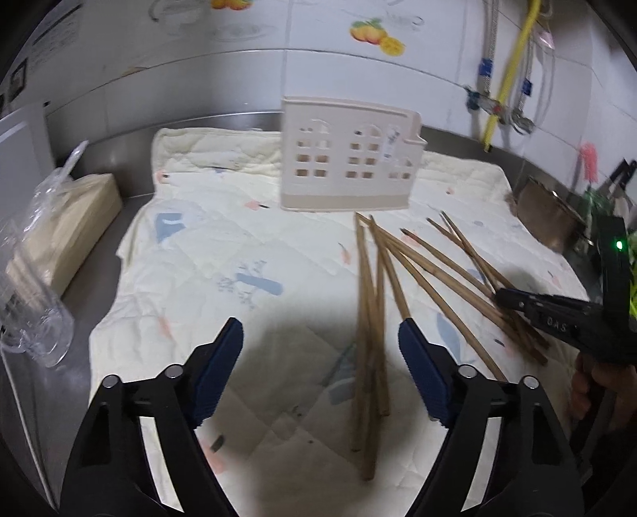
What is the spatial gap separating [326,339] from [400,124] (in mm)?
251

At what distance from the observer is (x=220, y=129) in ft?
0.99

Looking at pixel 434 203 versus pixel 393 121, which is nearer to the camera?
pixel 393 121

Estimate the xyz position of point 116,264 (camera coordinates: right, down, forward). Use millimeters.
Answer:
(-248, 8, 221)

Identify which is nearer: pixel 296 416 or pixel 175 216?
pixel 296 416

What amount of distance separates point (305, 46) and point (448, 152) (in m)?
0.34

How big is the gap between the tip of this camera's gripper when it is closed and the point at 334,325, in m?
0.07

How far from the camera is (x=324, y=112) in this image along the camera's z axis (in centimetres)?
23.2

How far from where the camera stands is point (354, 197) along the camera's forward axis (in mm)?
314

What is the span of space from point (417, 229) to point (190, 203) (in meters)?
0.30

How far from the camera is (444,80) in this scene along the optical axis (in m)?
0.34

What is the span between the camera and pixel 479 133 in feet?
1.38

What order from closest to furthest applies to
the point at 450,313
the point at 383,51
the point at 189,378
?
the point at 189,378, the point at 450,313, the point at 383,51

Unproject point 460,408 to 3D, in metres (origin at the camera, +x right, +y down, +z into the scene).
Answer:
(0.041, 0.045, 0.053)

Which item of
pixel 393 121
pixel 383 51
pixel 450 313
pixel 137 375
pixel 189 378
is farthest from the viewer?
pixel 383 51

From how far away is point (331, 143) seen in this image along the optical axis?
26.0cm

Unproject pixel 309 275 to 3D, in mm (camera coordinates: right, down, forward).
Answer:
(-10, 17, 230)

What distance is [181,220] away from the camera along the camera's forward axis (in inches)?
10.37

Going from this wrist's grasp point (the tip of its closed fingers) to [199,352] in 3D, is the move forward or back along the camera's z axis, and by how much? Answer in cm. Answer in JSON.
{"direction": "back", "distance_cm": 5.1}

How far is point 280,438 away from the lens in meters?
0.12

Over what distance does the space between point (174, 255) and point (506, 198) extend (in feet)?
2.19

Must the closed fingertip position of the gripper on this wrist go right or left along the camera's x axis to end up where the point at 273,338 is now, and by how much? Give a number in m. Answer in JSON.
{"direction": "left", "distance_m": 0.036}

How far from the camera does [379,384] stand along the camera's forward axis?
15.3 centimetres

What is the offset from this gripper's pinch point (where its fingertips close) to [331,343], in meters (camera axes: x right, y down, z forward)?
(0.008, 0.031, 0.049)

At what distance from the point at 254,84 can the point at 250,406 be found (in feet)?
1.34

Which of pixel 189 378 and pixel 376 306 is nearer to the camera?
pixel 189 378

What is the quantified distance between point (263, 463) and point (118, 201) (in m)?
0.42
